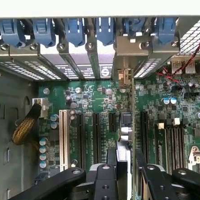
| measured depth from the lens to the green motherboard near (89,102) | 235 mm |
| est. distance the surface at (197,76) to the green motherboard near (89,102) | 147 mm |
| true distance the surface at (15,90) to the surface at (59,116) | 58 mm |
